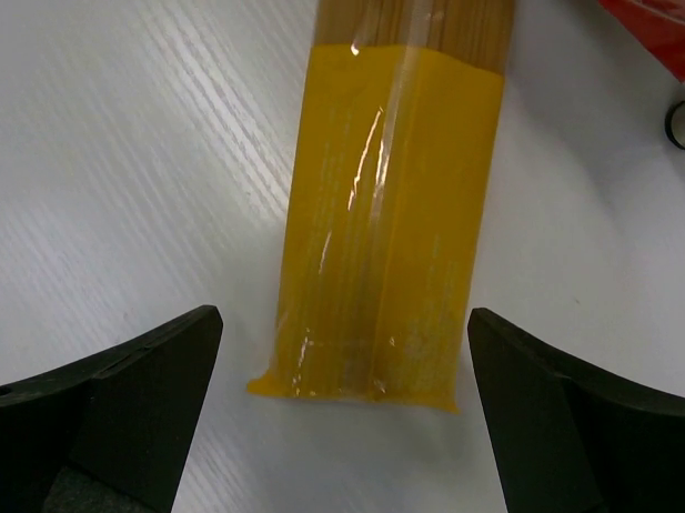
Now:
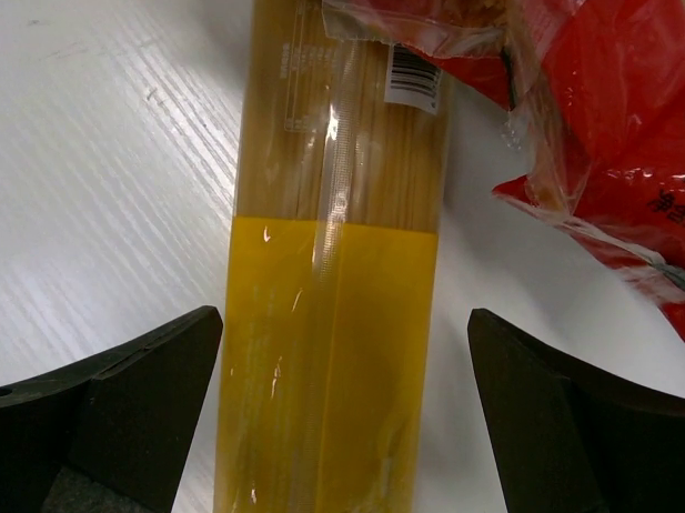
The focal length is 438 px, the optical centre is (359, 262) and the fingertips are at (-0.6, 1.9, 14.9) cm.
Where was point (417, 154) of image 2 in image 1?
out of view
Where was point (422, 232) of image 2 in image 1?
[491, 71]
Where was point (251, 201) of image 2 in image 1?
[332, 24]
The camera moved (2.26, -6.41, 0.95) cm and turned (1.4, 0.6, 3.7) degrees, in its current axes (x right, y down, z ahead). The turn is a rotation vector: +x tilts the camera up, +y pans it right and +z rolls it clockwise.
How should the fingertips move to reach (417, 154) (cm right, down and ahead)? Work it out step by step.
In image 1: out of view, so can't triangulate
Depth ≈ 16.5 cm
Right of the camera = (x − centre x) × depth / focal length = (417 − 359) × 16.5 / 438 = 2.2 cm
Down from the camera = (y − centre y) × depth / focal length = (154 − 262) × 16.5 / 438 = -4.1 cm
Offset = (right, down, depth) − fingertips = (2.2, -4.1, 16.5) − (-0.6, 1.9, 14.9) = (2.8, -6.0, 1.6) cm
Would the fingertips close on that exact spot? no
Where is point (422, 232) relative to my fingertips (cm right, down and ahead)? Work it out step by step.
In image 1: (491, 71)
Lens distortion: small
Without the rotation = (491, 71) rotated by (-1.4, -0.6, -3.7) degrees = (473, 76)
Disparity in y = 76 − 232 = -156 px
Pixels from centre = 76 − 262 = -186 px
Depth = (focal length × move down − pixels from centre × move ahead) / disparity = (438 × (-6.41) − (-186) × 0.95) / (-156) = (-2807.58 − (-176.7)) / (-156) = -2630.88 / (-156) = 16.9 cm
Right of the camera = (x − centre x) × depth / focal length = (422 − 359) × 16.9 / 438 = 2.4 cm
Down from the camera = (y − centre y) × depth / focal length = (232 − 262) × 16.9 / 438 = -1.2 cm
Offset = (right, down, depth) − fingertips = (2.4, -1.2, 16.9) − (-0.6, 1.9, 14.9) = (3.0, -3.1, 2.0) cm
Would the fingertips close on that exact spot? no
